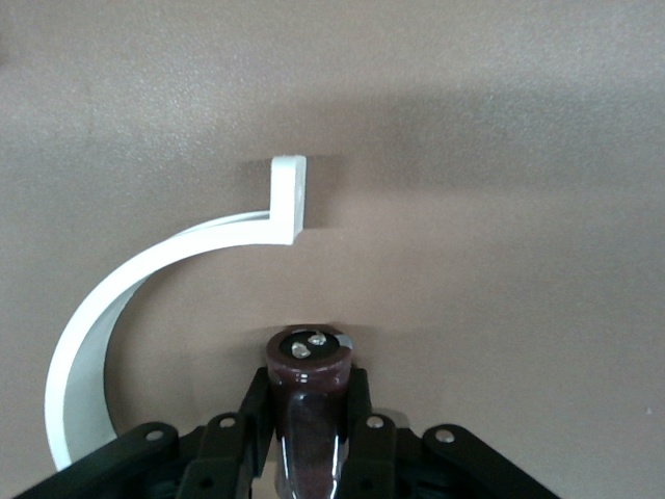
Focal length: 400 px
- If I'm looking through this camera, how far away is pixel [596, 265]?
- roughly 146 millimetres
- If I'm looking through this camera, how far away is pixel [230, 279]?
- roughly 148 millimetres
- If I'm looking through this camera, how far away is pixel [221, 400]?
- roughly 164 millimetres
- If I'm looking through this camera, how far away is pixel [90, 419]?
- roughly 153 millimetres
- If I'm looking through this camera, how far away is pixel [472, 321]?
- roughly 153 millimetres
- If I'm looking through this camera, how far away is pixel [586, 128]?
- roughly 132 millimetres
